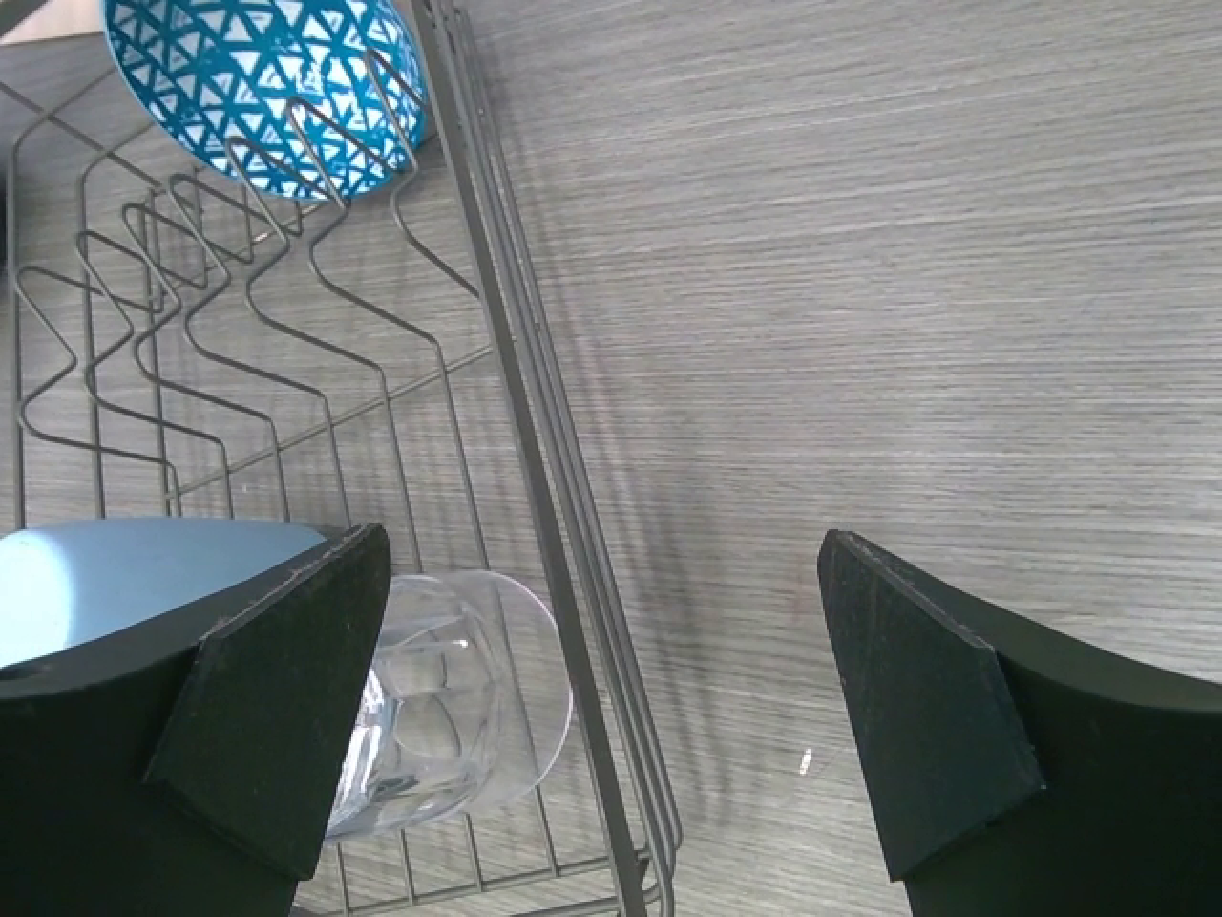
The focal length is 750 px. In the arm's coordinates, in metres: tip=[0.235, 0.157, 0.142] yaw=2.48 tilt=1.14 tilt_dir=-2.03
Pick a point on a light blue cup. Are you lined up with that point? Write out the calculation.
Light blue cup: pixel (79, 581)
Going straight down, the gripper lands at: (751, 584)
Error right in the picture ≈ -0.160 m
Error up in the picture ≈ -0.004 m
Picture right, in the arm's axes = (cos(yaw), sin(yaw)) = (cos(2.48), sin(2.48)) = (-0.789, 0.614)
Picture up, in the arm's axes = (-sin(yaw), cos(yaw)) = (-0.614, -0.789)
Move = error right × picture right + error up × picture up = -0.160 × (-0.789, 0.614) + (-0.004) × (-0.614, -0.789) = (0.129, -0.095) m
New position = tip + move = (0.235, 0.157) + (0.129, -0.095) = (0.364, 0.062) m
Distance to move = √(0.129² + (-0.095)²) = 0.160 m
Lined up (within 0.02 m)? 0.160 ≥ 0.02, so no
